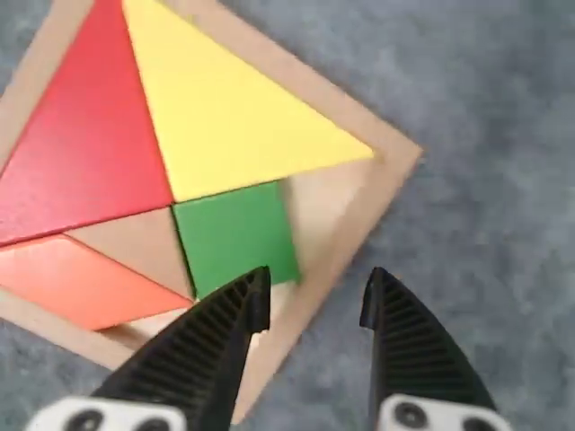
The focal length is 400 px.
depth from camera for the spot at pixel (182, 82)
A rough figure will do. 0.13 m
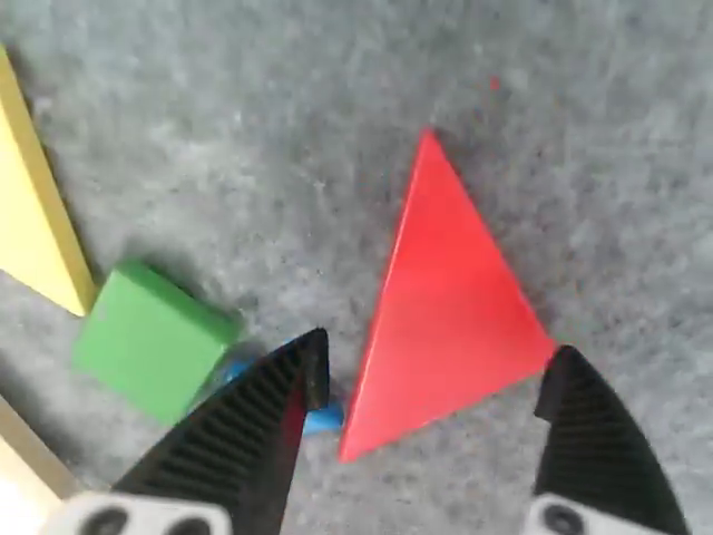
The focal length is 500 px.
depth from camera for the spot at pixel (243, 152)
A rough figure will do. 0.13 m
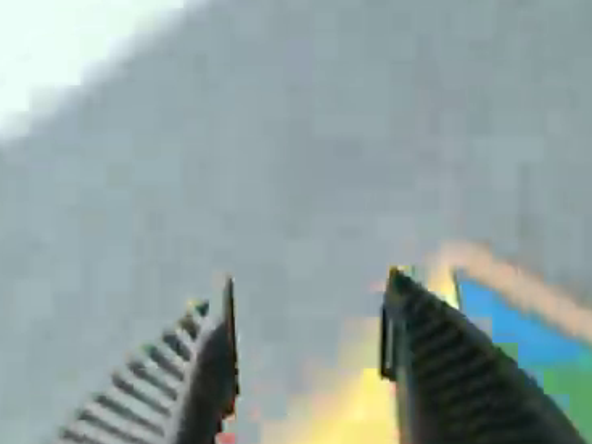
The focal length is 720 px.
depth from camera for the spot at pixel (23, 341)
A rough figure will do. 0.29 m
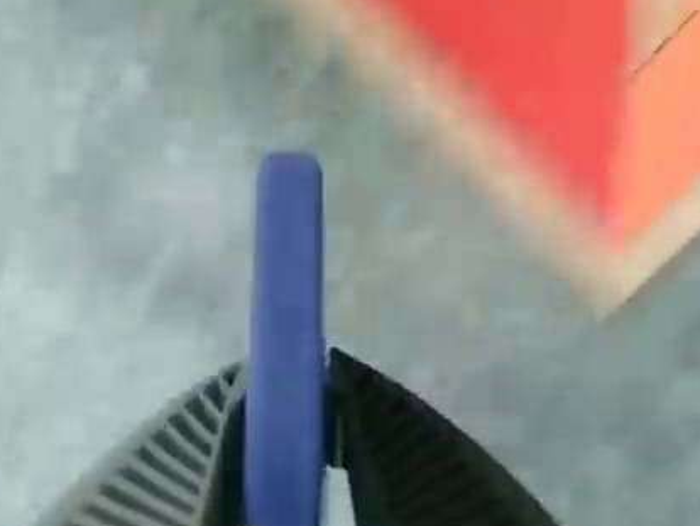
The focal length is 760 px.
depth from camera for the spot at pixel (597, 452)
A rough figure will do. 0.19 m
